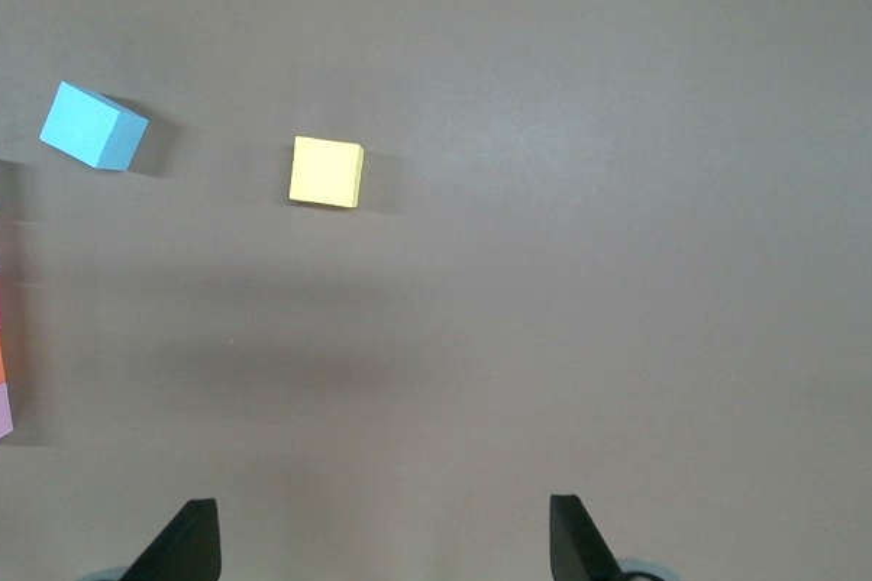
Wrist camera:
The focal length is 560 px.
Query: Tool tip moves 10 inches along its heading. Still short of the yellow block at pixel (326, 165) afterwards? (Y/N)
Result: Y.
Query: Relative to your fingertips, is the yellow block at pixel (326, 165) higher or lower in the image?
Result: In the image, the yellow block at pixel (326, 165) appears higher than the fingertips.
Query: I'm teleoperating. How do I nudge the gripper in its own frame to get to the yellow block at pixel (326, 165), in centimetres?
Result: Move the gripper 7.7 centimetres left, 14.6 centimetres up and 39.5 centimetres forward.
